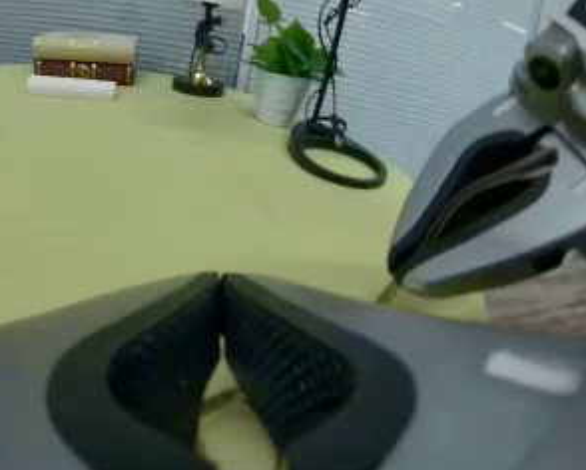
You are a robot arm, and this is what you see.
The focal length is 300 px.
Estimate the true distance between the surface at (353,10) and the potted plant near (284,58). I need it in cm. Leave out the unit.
54
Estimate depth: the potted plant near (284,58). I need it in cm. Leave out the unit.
46
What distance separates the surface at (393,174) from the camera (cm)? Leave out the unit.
48
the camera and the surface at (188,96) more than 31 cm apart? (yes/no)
yes
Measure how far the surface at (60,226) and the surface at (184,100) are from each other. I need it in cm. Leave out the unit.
43
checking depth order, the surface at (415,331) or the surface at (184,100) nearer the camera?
surface at (415,331)
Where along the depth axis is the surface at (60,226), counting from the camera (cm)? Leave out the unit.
19
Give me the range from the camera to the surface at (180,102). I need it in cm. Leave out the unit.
51
